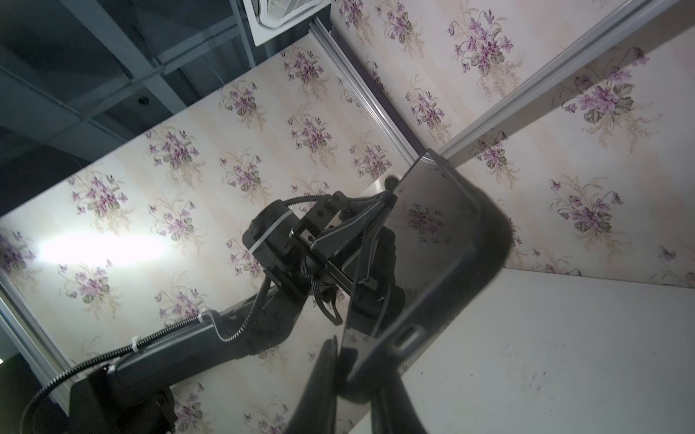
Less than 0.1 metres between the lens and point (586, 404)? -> Nope.
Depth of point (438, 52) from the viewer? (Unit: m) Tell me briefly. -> The depth of point (438, 52) is 0.578 metres.
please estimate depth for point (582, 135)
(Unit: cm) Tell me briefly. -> In camera coordinates, point (582, 135) has a depth of 42.8 centimetres.
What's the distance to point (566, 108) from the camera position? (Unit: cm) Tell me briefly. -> Measured from the camera, point (566, 108) is 42.8 centimetres away.
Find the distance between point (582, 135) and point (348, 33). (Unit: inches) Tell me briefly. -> The direct distance between point (582, 135) and point (348, 33) works out to 27.4 inches.
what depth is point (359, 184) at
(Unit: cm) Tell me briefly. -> From the lens, point (359, 184) is about 77.8 centimetres away.
